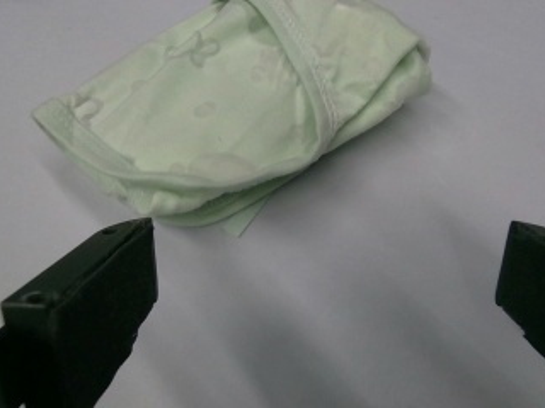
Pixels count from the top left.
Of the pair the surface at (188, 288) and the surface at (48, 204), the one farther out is the surface at (48, 204).
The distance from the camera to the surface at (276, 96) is 140mm.
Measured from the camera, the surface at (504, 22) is 181mm away.
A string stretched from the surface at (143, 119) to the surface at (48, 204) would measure 57mm.
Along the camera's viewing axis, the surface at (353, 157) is 152mm out.
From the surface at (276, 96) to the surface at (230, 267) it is 66mm.
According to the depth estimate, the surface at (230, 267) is 135mm from the camera.
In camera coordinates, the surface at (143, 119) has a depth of 143mm.
